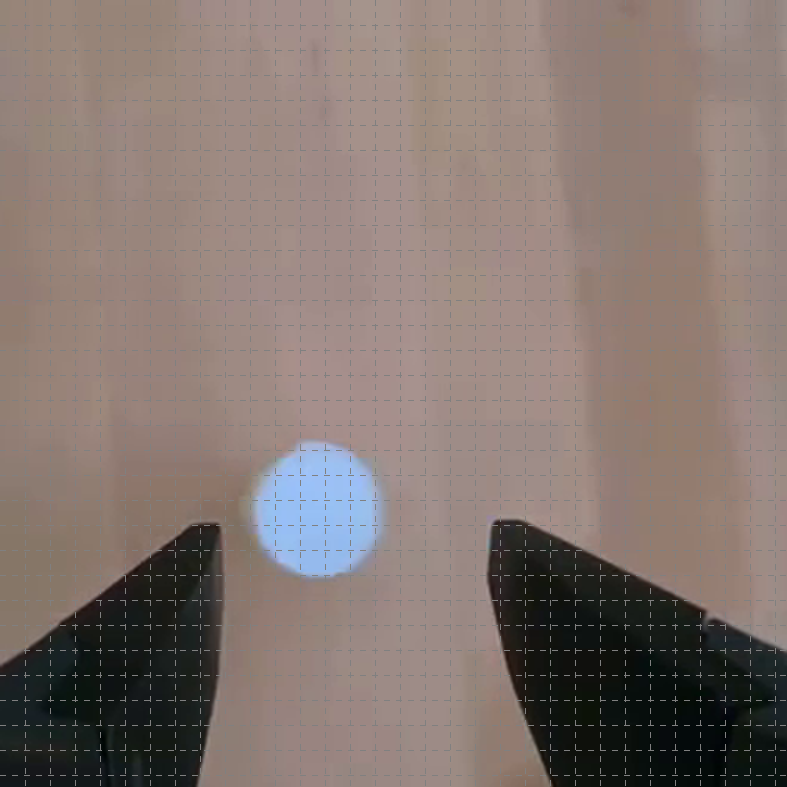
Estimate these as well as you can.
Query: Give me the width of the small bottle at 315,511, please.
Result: ~2.7 cm.
